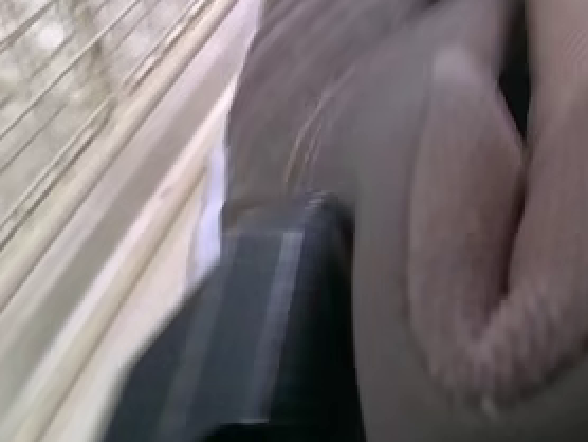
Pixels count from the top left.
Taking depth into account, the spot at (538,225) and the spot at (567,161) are 5 mm apart.
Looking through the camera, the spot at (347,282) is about 72 mm away.
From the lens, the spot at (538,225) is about 62 mm away.
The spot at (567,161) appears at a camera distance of 62 mm.
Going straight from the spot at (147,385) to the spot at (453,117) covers 33 mm.
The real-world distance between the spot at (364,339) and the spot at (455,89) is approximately 23 mm.
